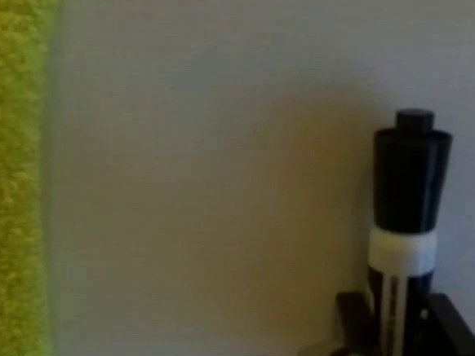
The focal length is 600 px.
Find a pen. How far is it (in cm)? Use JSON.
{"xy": [410, 144], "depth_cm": 13.8}
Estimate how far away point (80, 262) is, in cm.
17.6
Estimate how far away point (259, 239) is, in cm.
17.2
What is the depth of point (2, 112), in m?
0.151
